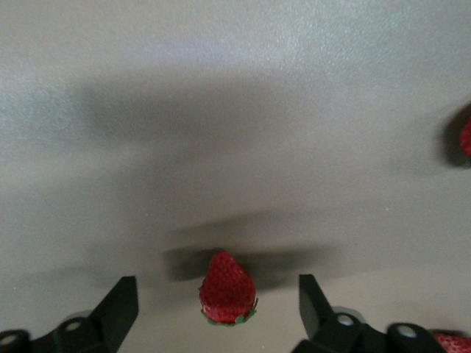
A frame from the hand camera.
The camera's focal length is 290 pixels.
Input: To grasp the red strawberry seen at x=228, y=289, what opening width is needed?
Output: about 3.0cm
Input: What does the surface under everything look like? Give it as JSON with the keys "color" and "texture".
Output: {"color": "light grey", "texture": "smooth, slightly shiny"}
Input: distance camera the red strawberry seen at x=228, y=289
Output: about 14.9cm
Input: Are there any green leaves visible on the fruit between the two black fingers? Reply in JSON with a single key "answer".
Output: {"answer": "yes"}
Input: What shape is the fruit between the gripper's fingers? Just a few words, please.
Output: Roughly conical, with a rounded tip
